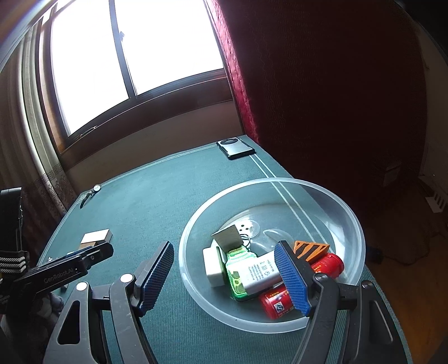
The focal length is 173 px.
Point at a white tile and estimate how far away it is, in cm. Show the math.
Pixel: (213, 264)
Edges: (204, 267), (224, 265)
Size in pixels = √((224 - 204)² + (267 - 265)²) = 20 px
True size ≈ 2.1 cm
Depth = focal length × true size / size in pixels = 173 × 2.1 / 20 = 18.2 cm
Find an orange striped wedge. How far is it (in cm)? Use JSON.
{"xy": [311, 248], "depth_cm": 16.3}
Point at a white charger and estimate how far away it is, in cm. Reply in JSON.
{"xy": [261, 273], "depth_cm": 14.6}
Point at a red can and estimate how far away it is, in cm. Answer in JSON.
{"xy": [327, 264], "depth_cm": 14.2}
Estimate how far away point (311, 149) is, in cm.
54.2
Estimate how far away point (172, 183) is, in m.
0.415
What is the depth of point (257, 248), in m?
0.215
